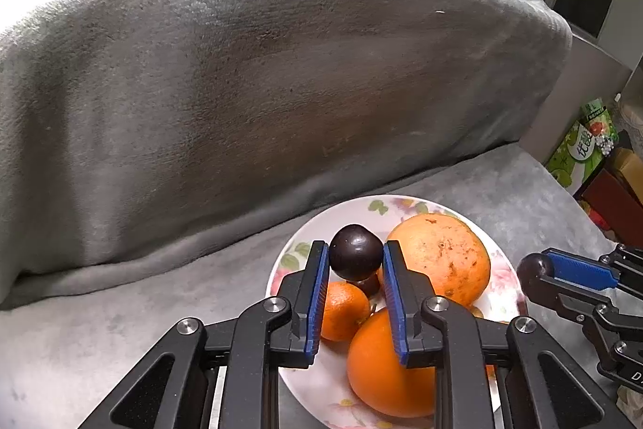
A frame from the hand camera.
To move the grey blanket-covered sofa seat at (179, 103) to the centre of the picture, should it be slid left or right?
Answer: right
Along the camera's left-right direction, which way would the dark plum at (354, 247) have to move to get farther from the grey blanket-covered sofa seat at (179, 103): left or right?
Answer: right
